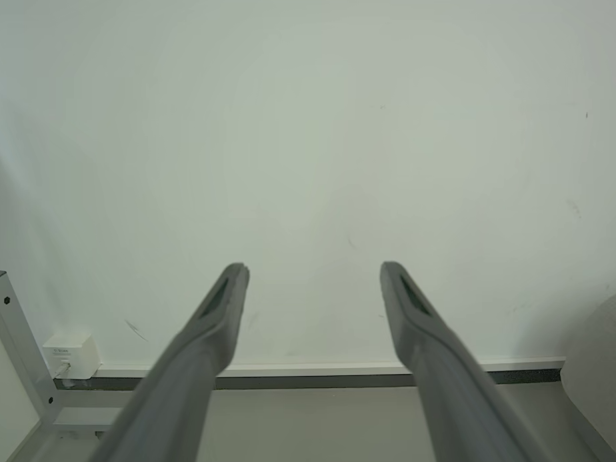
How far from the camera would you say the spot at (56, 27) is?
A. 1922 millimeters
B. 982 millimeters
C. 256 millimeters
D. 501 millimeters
D
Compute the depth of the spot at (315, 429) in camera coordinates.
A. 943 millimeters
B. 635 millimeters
B
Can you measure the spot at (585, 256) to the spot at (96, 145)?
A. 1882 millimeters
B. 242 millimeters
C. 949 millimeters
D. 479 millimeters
C
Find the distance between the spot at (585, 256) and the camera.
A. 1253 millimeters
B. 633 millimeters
B
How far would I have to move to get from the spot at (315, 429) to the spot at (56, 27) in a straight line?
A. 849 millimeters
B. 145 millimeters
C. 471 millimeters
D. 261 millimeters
A
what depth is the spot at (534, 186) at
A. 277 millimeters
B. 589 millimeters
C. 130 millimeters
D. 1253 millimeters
B
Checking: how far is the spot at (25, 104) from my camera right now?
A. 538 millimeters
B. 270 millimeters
A
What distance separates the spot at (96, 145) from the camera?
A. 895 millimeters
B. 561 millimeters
B
